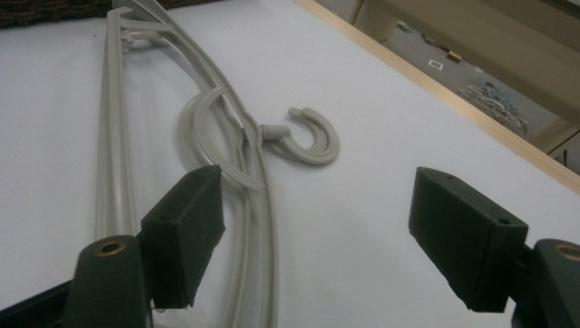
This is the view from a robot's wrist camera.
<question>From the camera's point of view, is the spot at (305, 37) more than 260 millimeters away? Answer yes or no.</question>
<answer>Yes.</answer>
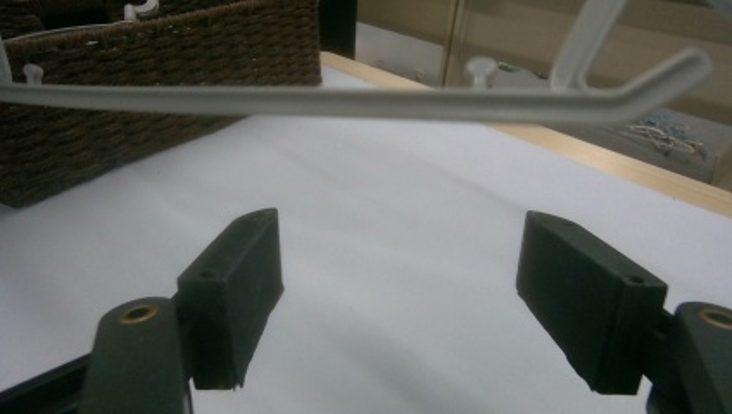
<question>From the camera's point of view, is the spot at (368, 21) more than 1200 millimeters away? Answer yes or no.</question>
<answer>Yes.</answer>
